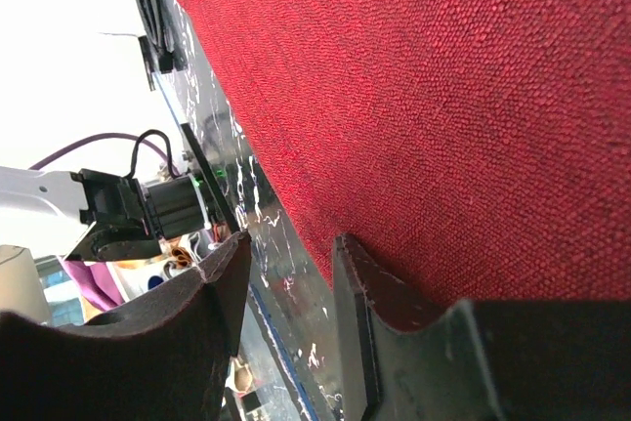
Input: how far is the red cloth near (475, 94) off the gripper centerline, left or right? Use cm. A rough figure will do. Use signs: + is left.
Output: -4
